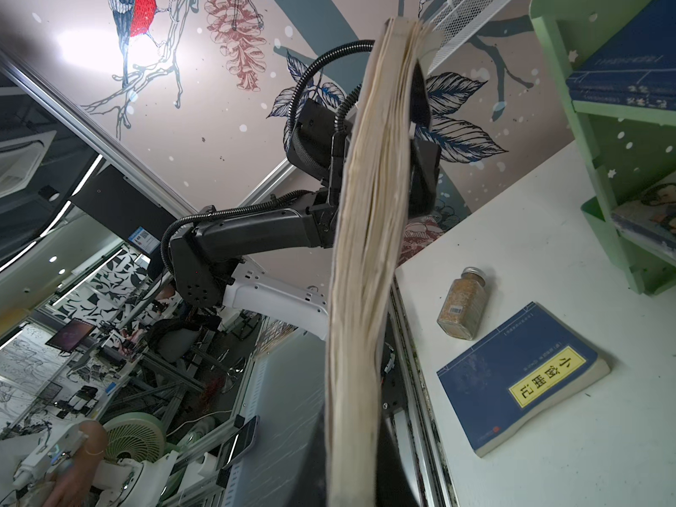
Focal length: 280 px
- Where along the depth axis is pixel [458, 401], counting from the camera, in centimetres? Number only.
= 41.1
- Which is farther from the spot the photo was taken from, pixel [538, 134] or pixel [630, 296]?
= pixel [538, 134]
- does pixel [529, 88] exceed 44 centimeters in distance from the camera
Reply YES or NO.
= YES.
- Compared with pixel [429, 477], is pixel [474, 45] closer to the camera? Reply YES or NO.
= NO.
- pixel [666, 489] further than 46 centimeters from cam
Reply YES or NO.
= NO.
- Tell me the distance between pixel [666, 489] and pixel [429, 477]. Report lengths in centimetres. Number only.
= 23.6
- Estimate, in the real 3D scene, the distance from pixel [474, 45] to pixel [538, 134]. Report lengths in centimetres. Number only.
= 25.2
